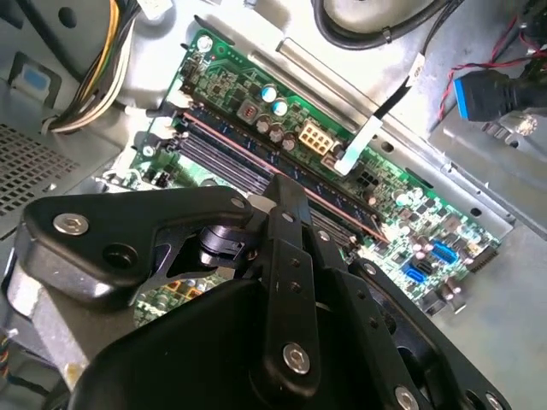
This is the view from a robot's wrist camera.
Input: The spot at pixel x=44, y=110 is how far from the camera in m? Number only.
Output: 0.203
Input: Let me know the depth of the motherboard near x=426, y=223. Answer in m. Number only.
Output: 0.231
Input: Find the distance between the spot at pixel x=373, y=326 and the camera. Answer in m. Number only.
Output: 0.082
